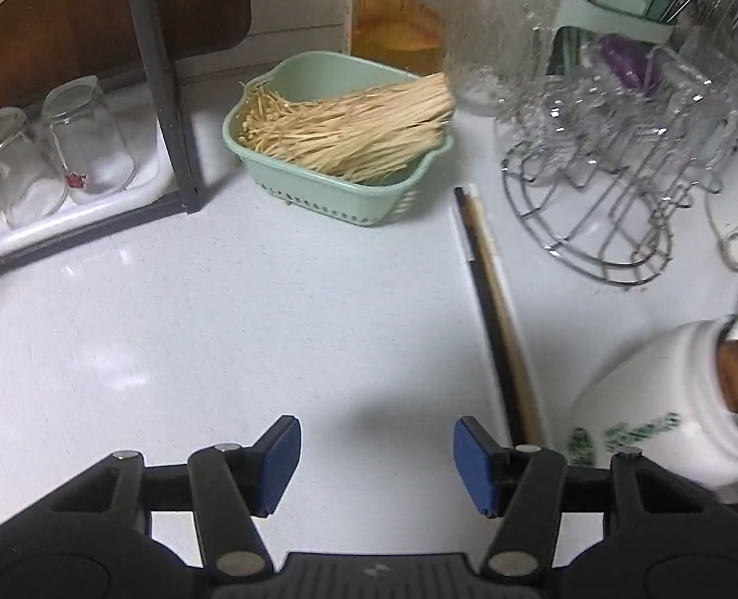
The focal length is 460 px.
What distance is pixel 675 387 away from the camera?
0.558 ft

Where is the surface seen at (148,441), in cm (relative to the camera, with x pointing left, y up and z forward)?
(12.6, -8.0, 23.5)

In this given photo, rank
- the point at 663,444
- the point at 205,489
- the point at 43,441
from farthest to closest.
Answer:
1. the point at 43,441
2. the point at 663,444
3. the point at 205,489

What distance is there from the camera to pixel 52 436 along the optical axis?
22.6cm

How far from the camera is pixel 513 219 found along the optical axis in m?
0.343

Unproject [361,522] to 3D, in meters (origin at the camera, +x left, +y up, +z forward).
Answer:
(0.004, -0.119, 0.227)

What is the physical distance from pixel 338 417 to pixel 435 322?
0.087 m

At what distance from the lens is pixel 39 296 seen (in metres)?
0.269

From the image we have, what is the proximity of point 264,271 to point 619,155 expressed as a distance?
31.1 cm

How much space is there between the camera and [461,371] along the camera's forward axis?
0.277 meters

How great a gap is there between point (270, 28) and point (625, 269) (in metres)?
0.379

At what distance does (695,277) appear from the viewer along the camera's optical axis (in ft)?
1.123

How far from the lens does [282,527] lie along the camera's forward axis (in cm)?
22.2

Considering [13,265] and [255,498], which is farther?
[13,265]

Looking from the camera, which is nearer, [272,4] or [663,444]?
[663,444]

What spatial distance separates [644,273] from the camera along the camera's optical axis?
0.333 m

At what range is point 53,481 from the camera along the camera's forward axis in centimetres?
21.3

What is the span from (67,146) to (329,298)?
220mm

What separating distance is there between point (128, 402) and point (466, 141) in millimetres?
332

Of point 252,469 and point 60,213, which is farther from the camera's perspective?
point 60,213

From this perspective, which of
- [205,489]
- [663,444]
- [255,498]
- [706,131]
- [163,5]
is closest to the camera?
[205,489]

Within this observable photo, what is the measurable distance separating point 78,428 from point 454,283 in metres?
0.260

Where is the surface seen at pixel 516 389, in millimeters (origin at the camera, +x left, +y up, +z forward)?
(-92, -55, 274)
